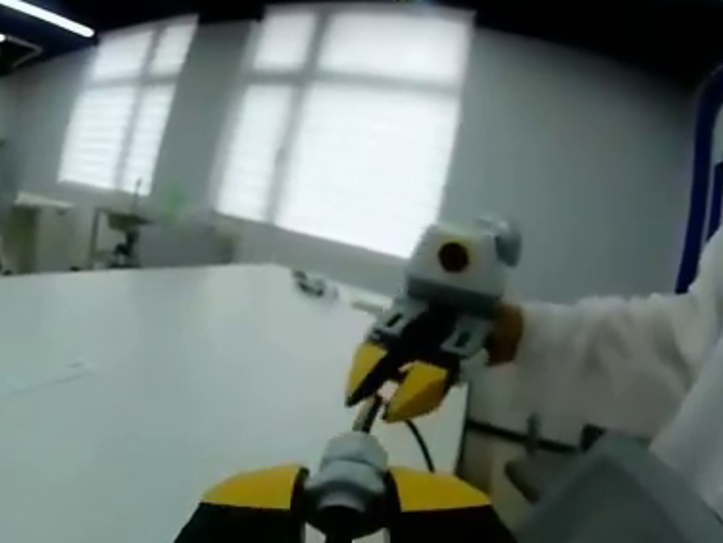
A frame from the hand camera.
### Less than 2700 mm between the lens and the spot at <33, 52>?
No.

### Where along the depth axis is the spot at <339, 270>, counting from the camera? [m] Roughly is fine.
2.58 m.

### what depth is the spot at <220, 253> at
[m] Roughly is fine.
2.80 m.

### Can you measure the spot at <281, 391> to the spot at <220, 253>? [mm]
2303 mm.

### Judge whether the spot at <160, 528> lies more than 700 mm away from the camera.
No.

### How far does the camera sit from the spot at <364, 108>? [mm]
2473 mm.

